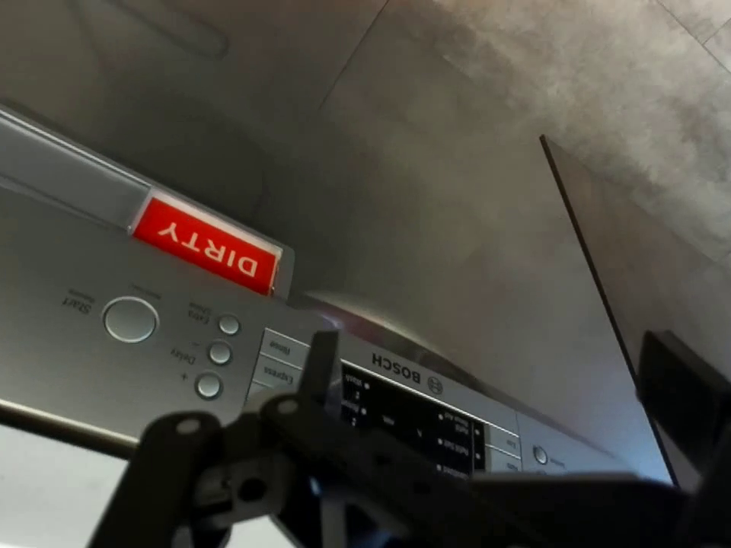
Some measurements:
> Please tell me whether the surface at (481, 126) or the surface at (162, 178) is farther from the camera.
The surface at (481, 126).
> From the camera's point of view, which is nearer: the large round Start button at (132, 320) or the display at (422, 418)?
The large round Start button.
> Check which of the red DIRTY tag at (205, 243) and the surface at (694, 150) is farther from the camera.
The surface at (694, 150).
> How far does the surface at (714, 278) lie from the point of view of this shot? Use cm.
Around 88.3 centimetres.
